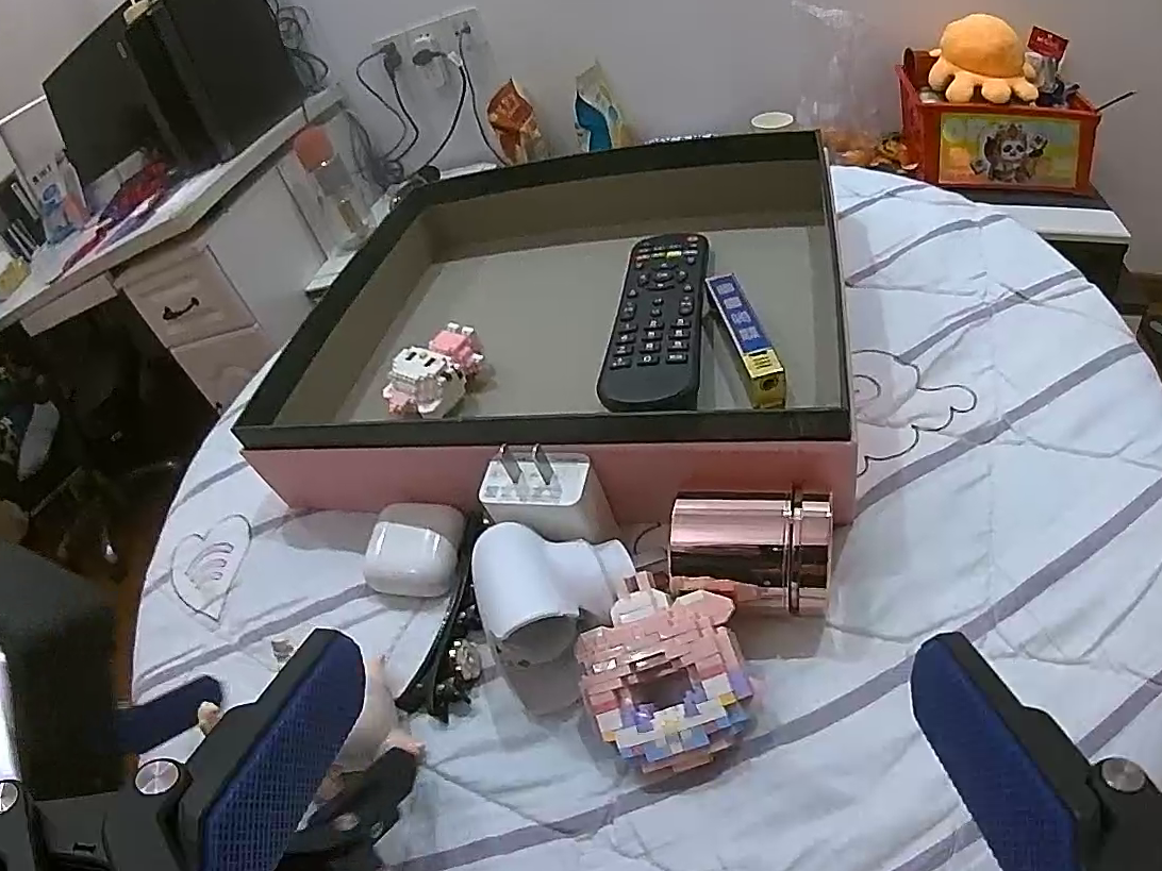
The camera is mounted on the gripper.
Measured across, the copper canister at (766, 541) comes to 5 centimeters.
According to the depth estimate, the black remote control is 29 centimeters from the camera.
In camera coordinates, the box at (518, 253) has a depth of 42 centimeters.
